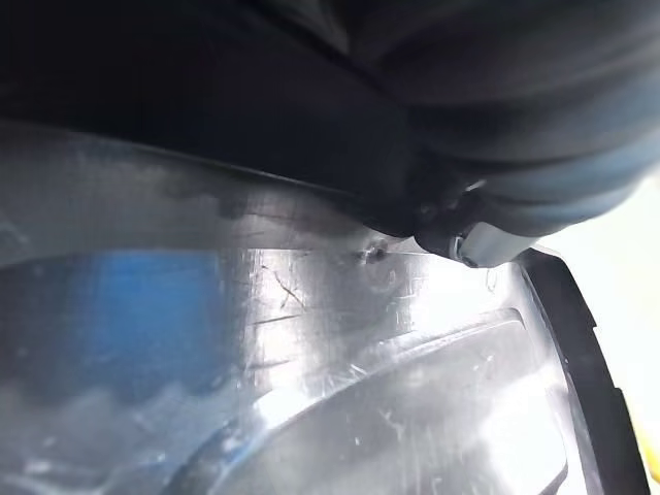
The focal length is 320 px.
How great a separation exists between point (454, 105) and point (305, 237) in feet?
0.173

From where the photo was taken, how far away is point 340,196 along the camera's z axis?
3.84 inches

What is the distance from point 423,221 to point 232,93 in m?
0.064

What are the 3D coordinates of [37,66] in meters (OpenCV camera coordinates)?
(-0.052, -0.035, 0.055)

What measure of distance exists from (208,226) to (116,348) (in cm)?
3.7

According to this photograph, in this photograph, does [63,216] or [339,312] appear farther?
[339,312]

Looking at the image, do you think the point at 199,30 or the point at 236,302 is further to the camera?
the point at 236,302

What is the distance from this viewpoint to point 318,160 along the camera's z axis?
0.295 feet

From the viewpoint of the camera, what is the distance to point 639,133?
55mm

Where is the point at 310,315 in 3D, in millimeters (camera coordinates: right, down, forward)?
(-8, 15, 102)

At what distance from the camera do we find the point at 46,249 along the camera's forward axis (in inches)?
2.75

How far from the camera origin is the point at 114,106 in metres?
0.063

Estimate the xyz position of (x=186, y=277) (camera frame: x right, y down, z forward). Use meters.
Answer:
(-0.040, 0.003, 0.086)

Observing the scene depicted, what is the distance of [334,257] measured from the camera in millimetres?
104

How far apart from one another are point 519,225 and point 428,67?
0.155ft

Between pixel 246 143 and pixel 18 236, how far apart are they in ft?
0.170

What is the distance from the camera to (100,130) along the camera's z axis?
64 millimetres

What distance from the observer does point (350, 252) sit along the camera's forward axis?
107 mm

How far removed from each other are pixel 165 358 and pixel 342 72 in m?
0.083

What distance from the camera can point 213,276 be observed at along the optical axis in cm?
8.9

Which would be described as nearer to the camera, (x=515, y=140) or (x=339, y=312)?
(x=515, y=140)
